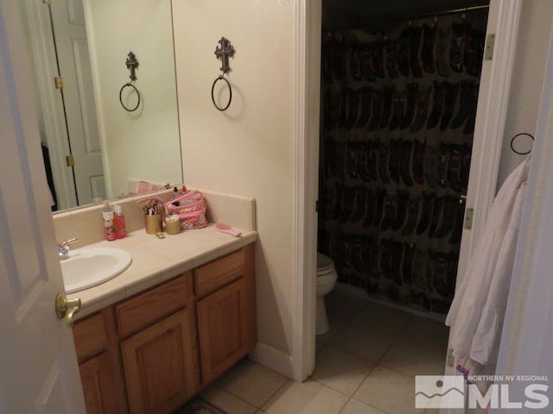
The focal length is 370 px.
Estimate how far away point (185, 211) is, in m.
2.039
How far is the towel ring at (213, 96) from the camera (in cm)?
190.1
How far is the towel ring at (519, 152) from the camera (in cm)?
129.4
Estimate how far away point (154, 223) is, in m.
1.969
